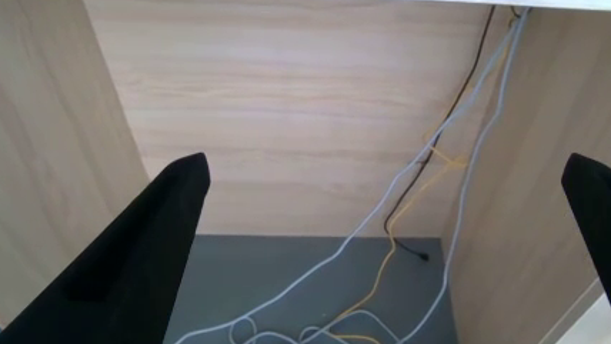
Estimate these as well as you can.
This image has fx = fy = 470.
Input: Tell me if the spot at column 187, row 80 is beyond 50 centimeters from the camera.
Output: Yes.
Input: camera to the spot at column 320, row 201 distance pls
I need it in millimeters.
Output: Around 1231 millimeters.
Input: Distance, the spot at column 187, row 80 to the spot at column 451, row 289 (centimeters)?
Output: Around 78.7 centimeters.
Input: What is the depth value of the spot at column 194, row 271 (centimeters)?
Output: Around 128.0 centimeters.
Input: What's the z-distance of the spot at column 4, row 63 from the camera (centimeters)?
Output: Around 67.4 centimeters.
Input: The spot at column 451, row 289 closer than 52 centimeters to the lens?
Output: No.
